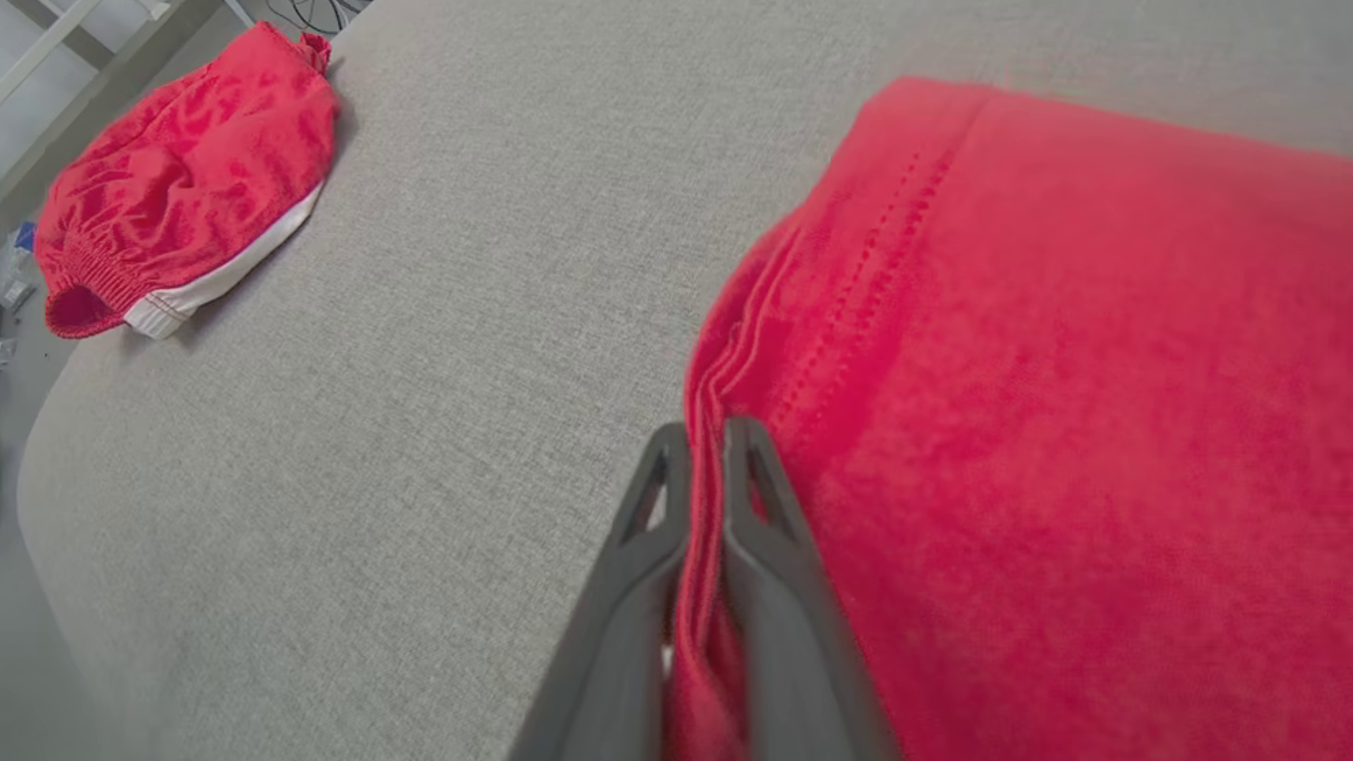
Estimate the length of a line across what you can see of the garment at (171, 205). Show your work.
Actual size ≈ 17.3 cm
Opposite edges: (46, 303), (327, 84)
Size in the image = √((327 − 46)² + (303 − 84)²) = 356 px
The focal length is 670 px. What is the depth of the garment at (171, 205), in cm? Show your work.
Depth = focal length × actual size ÷ size in the image = 670 × 17.3 ÷ 356 = 32.6 cm
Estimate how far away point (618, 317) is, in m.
0.195
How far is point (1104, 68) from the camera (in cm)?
16.9
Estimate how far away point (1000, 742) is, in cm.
11.0
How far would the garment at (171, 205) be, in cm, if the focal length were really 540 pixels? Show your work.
Depth = focal length × actual size ÷ size in the image = 540 × 17.3 ÷ 356 = 26.2 cm
